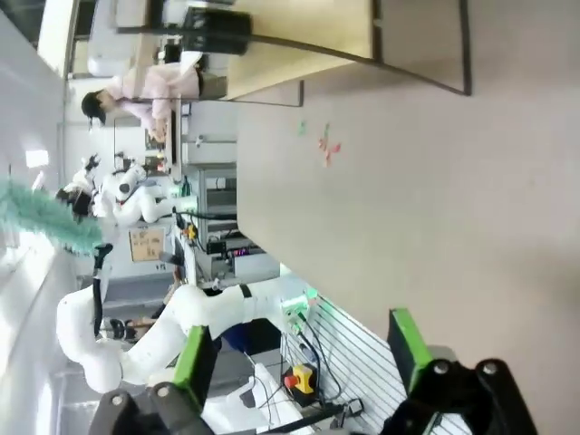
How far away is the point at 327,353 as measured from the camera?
90.1 cm

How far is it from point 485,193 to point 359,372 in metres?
0.588

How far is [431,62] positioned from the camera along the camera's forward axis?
0.397m

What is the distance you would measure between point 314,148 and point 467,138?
0.359m

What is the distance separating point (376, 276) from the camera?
57.0 centimetres

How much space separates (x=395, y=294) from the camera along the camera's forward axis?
52.8 centimetres

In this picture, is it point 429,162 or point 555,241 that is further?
point 429,162

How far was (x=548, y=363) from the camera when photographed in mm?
268

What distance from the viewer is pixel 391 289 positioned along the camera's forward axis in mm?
538

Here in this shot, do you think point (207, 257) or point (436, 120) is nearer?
point (436, 120)

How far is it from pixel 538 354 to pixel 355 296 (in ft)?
1.232

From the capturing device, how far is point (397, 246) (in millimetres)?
516

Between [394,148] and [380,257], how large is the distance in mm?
188

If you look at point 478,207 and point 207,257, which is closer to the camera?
point 478,207

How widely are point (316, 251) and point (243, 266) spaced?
1.638m

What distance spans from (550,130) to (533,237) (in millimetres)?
122

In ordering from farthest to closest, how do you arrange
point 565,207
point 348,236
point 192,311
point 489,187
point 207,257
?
1. point 207,257
2. point 192,311
3. point 348,236
4. point 489,187
5. point 565,207

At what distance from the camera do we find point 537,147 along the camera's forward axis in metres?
0.279

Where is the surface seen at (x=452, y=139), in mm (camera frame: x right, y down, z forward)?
(224, -118, 392)

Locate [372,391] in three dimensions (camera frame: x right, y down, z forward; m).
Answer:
(0.214, 0.400, 0.725)

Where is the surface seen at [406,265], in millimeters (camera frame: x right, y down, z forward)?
(194, 59, 500)

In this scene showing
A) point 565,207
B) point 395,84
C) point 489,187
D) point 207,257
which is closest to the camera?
point 565,207

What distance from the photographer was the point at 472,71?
1.104ft
